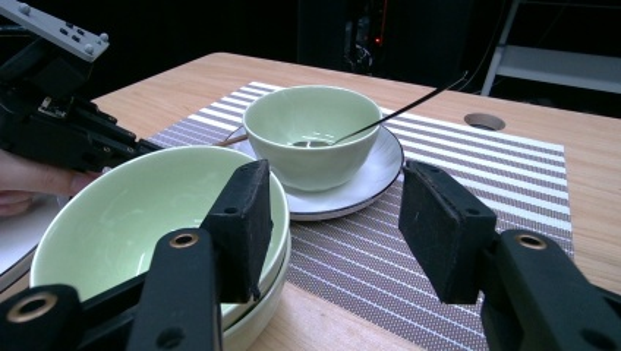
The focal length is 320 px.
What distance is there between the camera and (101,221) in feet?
0.600

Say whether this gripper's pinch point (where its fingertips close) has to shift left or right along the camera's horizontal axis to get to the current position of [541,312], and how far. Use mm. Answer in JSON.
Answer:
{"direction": "right", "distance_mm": 28}

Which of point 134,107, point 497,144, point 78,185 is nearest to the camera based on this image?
point 78,185

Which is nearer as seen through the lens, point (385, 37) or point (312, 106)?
point (312, 106)

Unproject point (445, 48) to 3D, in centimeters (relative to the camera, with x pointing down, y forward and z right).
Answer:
(-61.9, 154.5, 66.7)

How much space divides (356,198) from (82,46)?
0.751ft

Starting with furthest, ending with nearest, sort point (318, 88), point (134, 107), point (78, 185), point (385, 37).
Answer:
point (385, 37)
point (134, 107)
point (318, 88)
point (78, 185)

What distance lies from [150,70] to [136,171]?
118.8 centimetres

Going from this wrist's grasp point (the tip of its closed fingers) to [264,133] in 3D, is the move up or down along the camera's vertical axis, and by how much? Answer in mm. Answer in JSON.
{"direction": "up", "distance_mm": 47}

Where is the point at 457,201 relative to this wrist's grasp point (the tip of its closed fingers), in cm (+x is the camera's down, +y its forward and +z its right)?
(0.0, -3.5, 2.7)

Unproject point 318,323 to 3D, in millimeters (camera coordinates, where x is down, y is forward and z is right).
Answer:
(96, 204, 6)

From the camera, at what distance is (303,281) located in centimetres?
23.0

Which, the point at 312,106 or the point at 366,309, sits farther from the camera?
the point at 312,106

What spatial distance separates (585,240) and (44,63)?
1.354ft

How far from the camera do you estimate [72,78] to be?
0.210 metres

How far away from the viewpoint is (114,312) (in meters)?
0.065

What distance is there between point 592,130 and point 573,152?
2.82 inches

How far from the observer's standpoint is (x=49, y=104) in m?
0.217

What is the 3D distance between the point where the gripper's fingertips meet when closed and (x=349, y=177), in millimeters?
168

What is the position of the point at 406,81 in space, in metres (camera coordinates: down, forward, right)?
(-0.565, 1.897, 0.580)

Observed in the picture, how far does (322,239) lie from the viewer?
0.260 metres

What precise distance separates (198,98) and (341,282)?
1.273ft

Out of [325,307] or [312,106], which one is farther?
[312,106]

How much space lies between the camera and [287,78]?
0.555 metres

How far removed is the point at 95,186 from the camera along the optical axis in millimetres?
181

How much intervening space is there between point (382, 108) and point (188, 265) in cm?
42.2

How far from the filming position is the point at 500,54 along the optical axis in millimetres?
1543
